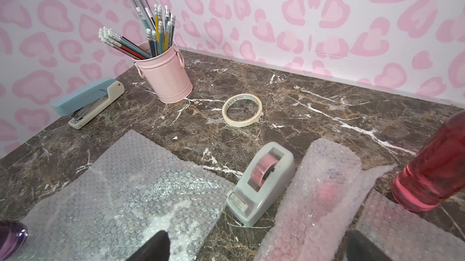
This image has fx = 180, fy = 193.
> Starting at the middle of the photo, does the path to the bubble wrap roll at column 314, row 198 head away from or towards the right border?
Towards.
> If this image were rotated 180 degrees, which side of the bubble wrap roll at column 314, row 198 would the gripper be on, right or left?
Right.
